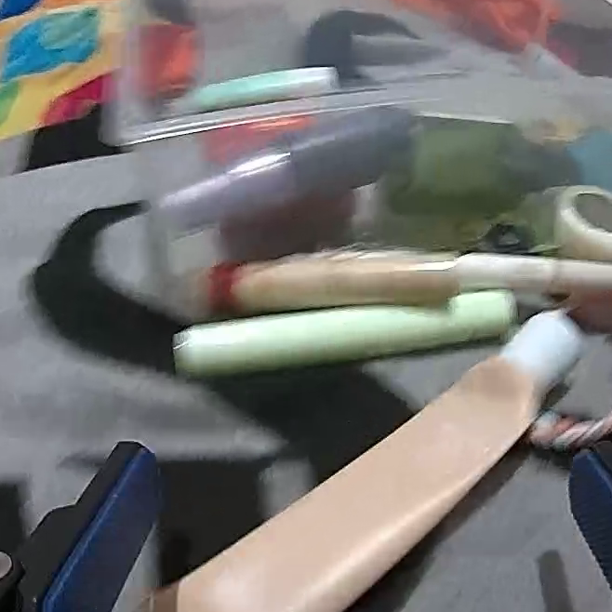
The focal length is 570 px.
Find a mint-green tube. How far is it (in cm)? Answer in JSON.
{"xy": [346, 334], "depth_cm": 17.6}
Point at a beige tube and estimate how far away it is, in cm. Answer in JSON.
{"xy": [259, 603], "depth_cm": 11.5}
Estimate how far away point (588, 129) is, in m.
0.20
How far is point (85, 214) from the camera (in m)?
0.22
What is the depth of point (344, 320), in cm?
17.7
